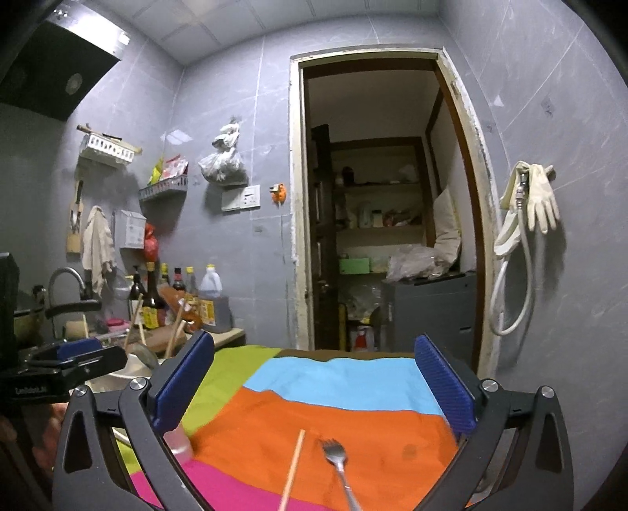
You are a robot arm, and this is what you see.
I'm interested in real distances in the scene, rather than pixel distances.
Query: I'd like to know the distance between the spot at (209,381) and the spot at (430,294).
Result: around 1019 millimeters
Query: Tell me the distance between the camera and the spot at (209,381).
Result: around 414 millimeters
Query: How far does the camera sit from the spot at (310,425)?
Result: around 299 millimeters
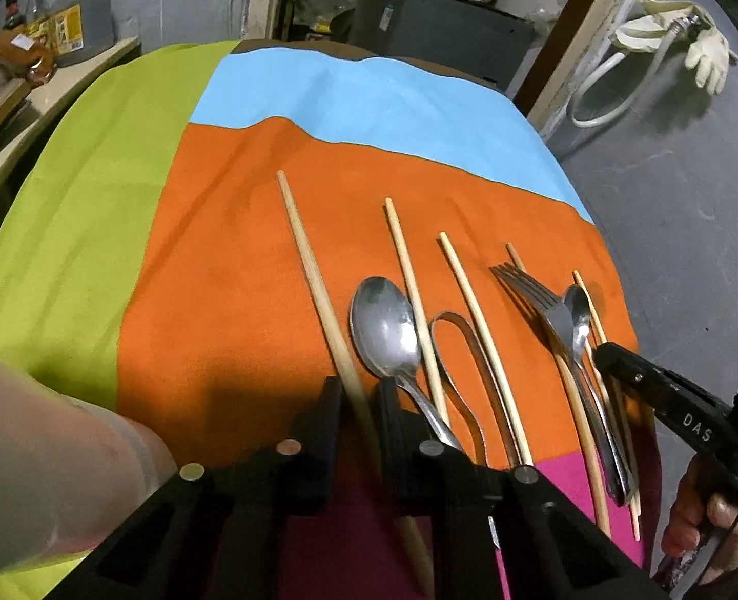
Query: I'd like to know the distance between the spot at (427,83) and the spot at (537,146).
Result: around 130 millimeters
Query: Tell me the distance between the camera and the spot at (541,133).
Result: around 669 millimeters
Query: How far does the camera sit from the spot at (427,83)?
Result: around 257 millimeters
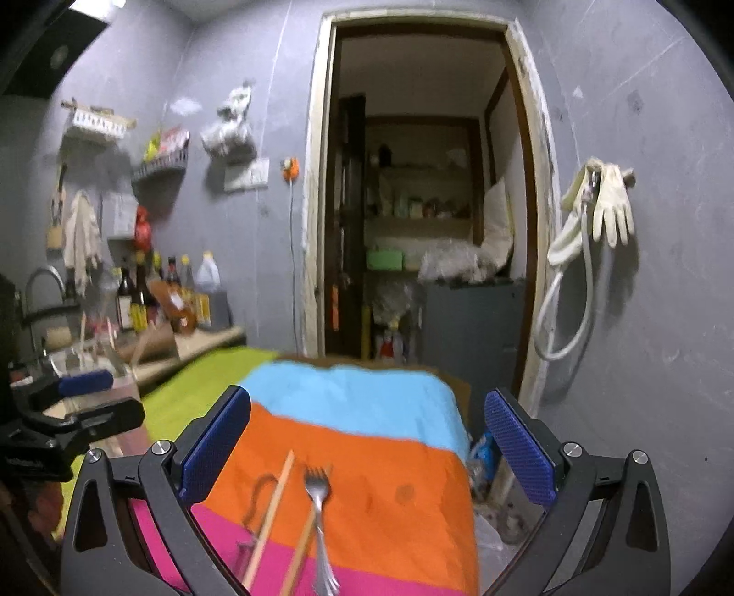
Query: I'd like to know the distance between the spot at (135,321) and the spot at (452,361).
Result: around 1224 millimeters
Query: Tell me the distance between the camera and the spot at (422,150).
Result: around 1885 millimeters
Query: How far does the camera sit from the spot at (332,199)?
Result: around 901 millimeters
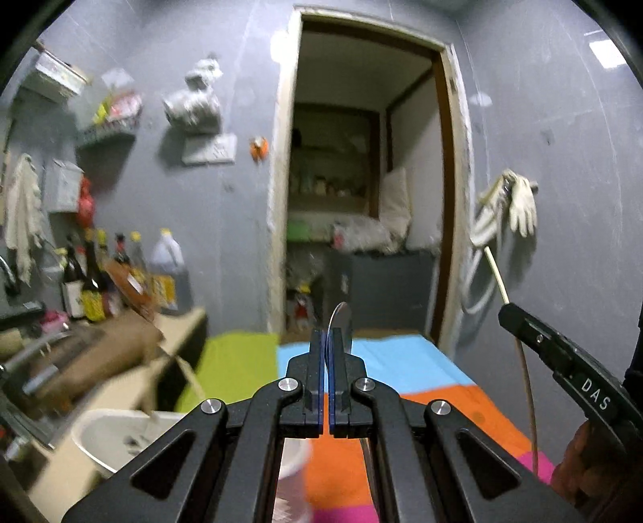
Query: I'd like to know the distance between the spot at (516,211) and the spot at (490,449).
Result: around 830 millimeters
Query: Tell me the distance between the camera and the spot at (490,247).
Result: around 789 millimeters
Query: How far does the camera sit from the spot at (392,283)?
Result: around 1232 millimeters
